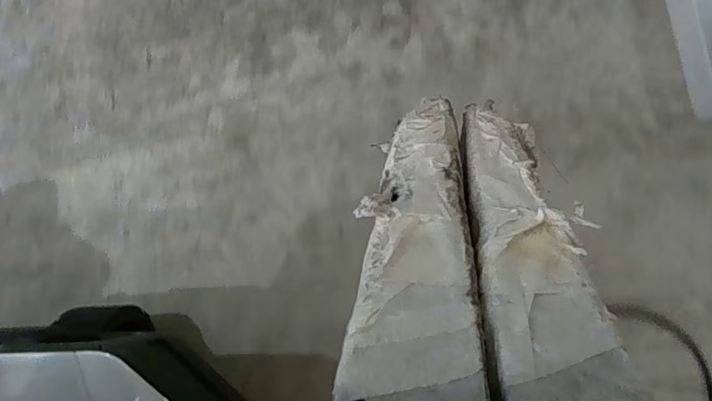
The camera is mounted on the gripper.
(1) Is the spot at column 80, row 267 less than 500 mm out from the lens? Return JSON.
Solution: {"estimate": false}
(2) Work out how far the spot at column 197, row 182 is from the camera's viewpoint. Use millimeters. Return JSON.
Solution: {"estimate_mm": 668}
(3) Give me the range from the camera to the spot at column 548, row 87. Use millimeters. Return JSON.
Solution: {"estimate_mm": 611}
